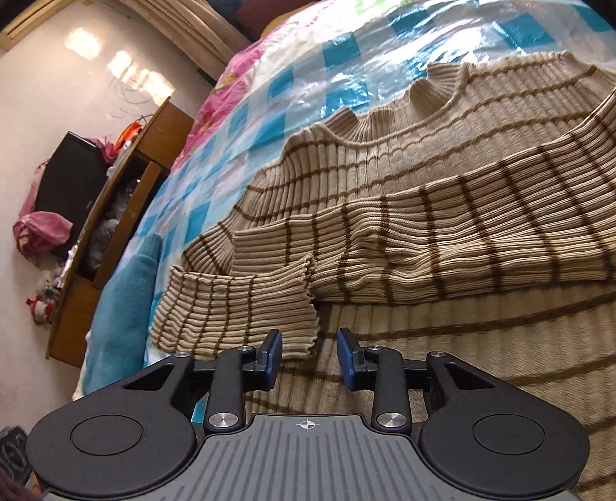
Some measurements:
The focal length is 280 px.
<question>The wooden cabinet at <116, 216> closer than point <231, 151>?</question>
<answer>no</answer>
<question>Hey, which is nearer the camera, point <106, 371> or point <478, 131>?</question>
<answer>point <478, 131></answer>
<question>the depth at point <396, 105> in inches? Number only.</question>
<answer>8.8</answer>
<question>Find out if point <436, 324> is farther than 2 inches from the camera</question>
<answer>yes</answer>
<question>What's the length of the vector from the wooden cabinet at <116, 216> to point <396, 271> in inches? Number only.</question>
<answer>52.3</answer>
